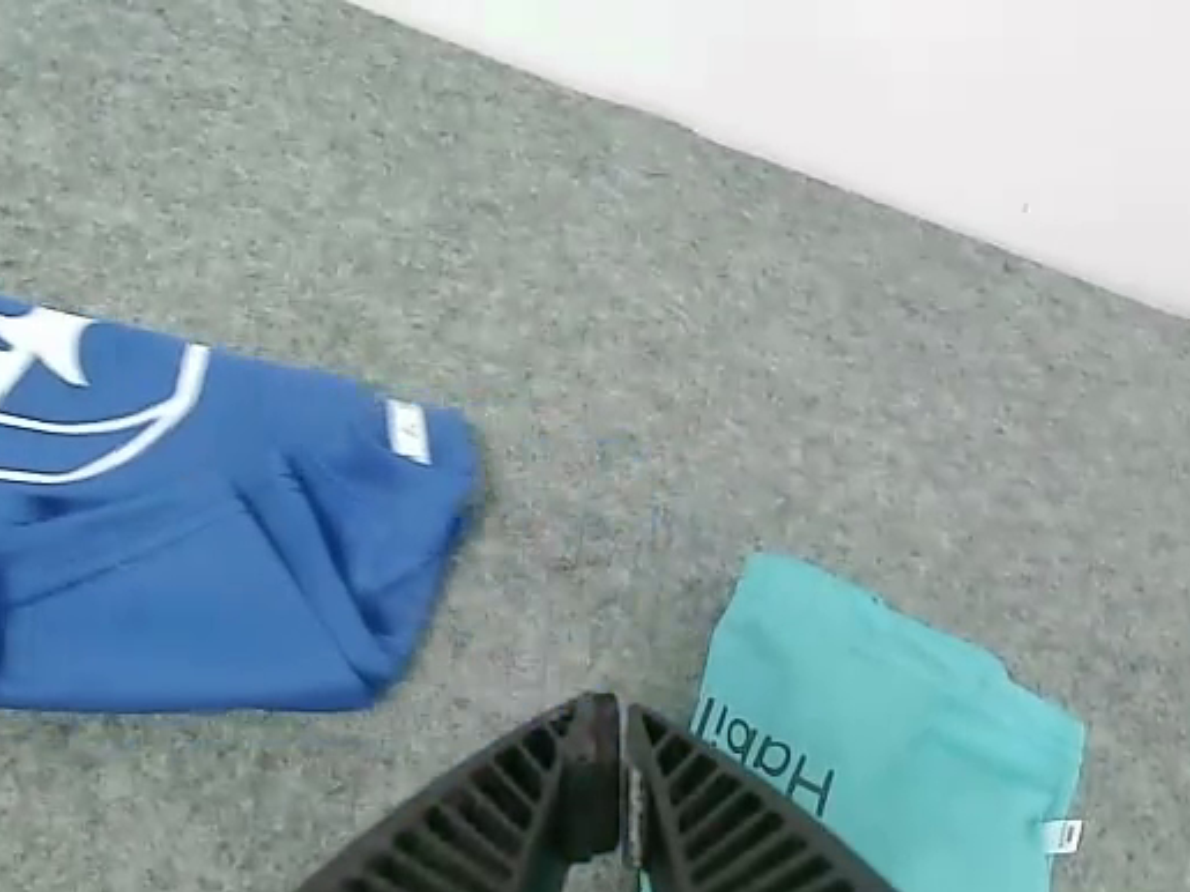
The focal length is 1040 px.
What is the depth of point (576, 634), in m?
0.391
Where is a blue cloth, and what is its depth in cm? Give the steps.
Location: (879, 717)
Opposite edges: (735, 593), (1050, 872)
Size in pixels = √((1050 − 735)² + (872 − 593)²) = 421 px
Actual size ≈ 15.4 cm
Distance from the camera = focal length × actual size / size in pixels = 1040 × 15.4 / 421 = 38.0 cm
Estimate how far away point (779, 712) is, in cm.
38.6
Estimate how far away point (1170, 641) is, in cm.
51.1
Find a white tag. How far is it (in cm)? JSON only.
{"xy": [405, 417], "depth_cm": 38.9}
